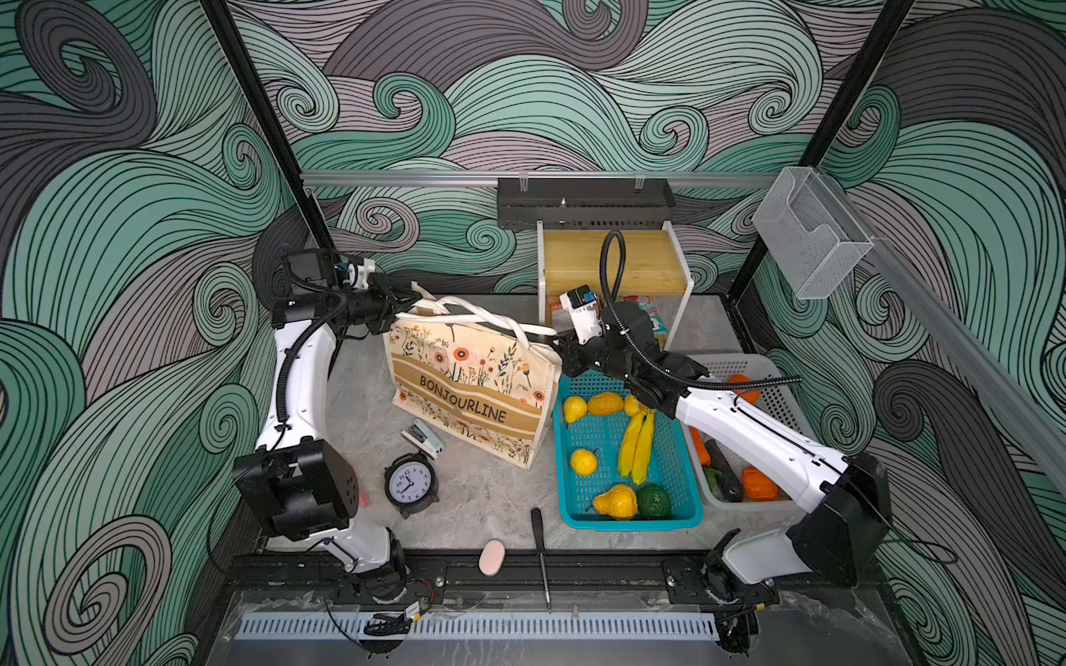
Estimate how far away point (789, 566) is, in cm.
52.9
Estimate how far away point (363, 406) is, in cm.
99.4
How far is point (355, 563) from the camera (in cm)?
59.6
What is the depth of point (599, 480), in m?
0.876
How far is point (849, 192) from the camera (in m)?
0.842
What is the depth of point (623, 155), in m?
0.941
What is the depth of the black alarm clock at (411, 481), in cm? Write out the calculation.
Actual size ≈ 10.8 cm
Endpoints: (387, 492), (435, 470)
Apparent size = √((435 - 387)² + (492 - 470)²) = 53 px
Focal length ≈ 400 px
Depth = focal length · actual size / apparent size = 400 · 10.8 / 53 = 81.5 cm
